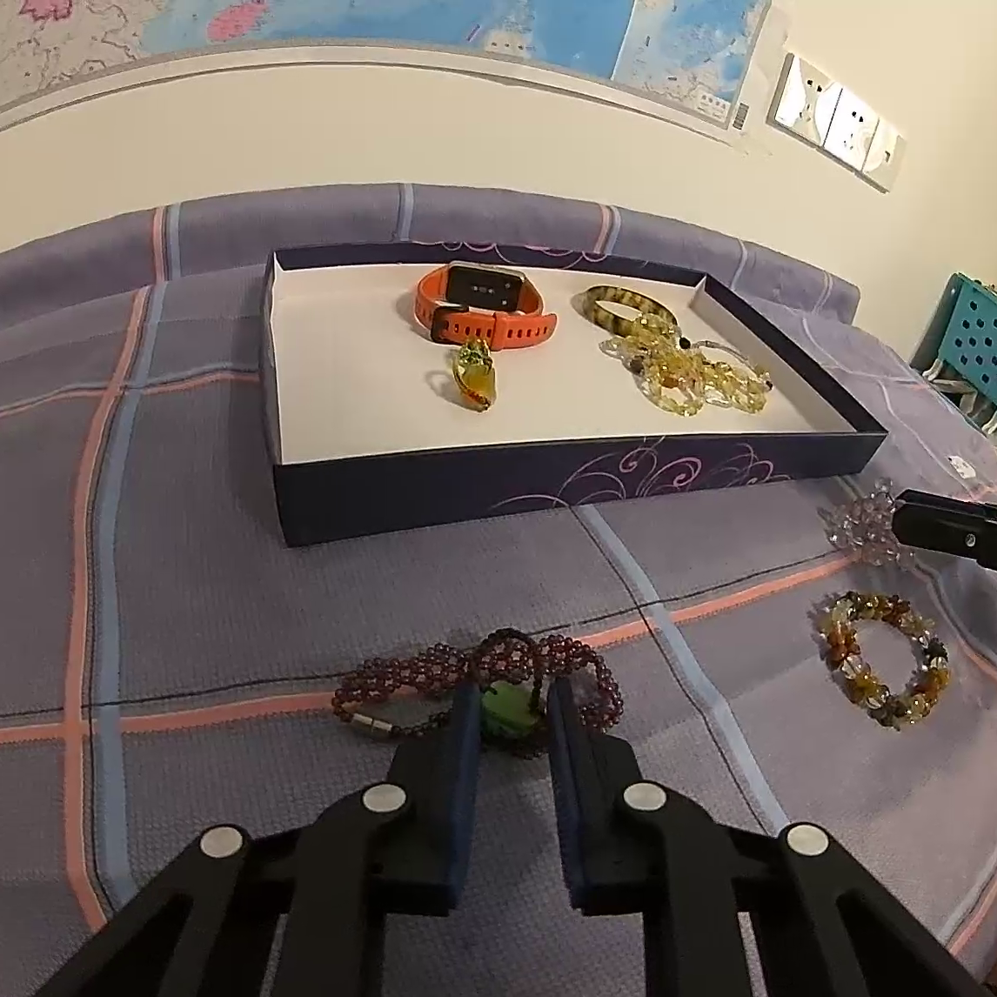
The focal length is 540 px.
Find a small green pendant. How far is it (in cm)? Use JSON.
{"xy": [506, 716], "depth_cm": 12.4}
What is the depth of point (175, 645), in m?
0.121
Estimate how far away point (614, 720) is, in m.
0.136
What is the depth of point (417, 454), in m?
0.141
